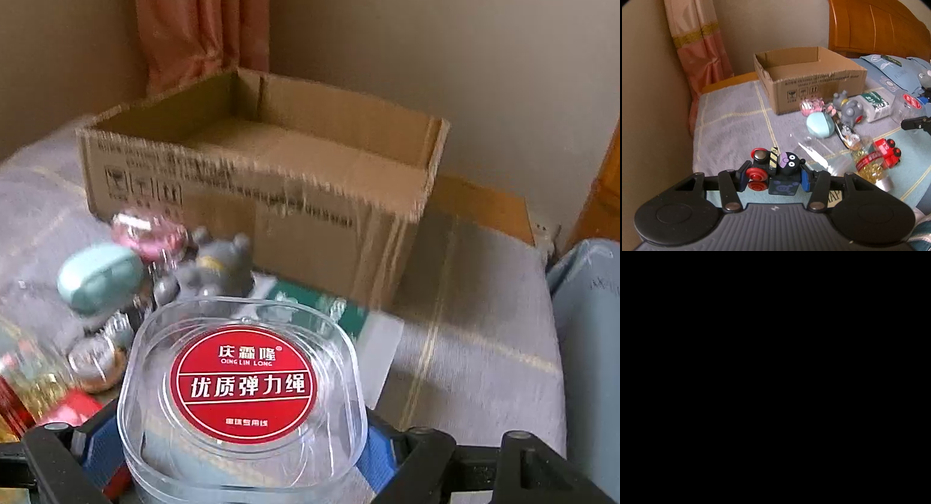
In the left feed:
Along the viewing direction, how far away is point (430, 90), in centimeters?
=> 90.4 cm
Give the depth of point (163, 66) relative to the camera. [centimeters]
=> 77.9 cm
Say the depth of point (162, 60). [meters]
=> 0.770 m
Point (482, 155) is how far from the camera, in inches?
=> 36.4 in
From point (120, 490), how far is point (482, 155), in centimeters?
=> 94.6 cm
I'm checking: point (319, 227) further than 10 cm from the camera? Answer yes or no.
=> yes
